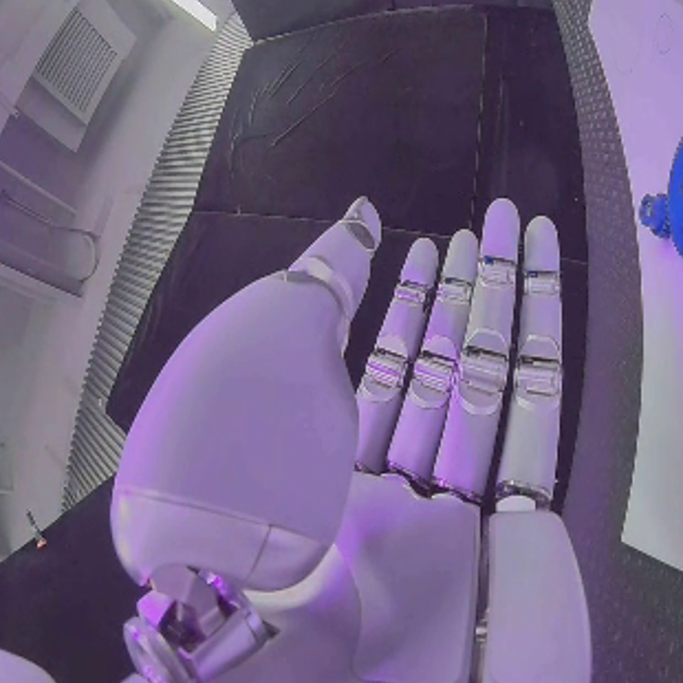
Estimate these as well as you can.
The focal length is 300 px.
The camera is separated from the point at (186, 258) by 43 in.
The straight-line distance between the point at (446, 62) and the point at (494, 157) is 12 in.
The camera is separated from the point at (446, 62) by 28 in.
